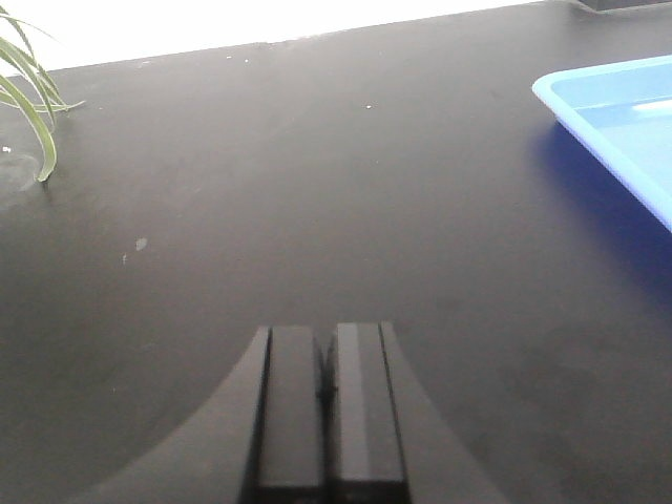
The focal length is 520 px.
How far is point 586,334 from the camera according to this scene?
0.265 meters

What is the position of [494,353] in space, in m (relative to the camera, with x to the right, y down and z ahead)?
(0.086, 0.063, 0.263)

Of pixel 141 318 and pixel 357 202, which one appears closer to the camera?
pixel 141 318

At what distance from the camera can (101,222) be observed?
1.367 ft

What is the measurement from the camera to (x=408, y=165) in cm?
42.5

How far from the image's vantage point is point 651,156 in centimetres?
38.7

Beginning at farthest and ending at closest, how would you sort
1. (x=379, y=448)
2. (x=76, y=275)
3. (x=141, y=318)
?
(x=76, y=275) → (x=141, y=318) → (x=379, y=448)

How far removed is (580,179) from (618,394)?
184 mm

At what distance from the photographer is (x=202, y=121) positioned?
56.0 centimetres

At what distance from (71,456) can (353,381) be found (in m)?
0.216

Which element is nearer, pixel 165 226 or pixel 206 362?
pixel 206 362

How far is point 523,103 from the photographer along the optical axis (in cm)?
48.6

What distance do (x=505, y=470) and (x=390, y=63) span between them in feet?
1.661

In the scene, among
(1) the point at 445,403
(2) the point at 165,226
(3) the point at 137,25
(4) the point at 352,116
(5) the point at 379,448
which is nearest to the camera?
(5) the point at 379,448

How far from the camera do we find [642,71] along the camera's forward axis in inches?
17.49

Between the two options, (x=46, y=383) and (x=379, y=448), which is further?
(x=46, y=383)

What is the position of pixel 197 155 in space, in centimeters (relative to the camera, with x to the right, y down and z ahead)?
(-12.1, -7.0, 49.1)

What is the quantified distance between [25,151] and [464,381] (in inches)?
20.25

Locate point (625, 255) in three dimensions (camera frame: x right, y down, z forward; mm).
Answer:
(177, 16, 306)

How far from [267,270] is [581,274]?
19.0 centimetres

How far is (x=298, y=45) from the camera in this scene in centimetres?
72.8

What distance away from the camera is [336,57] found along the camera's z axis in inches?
26.36

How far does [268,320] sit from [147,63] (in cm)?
58.0
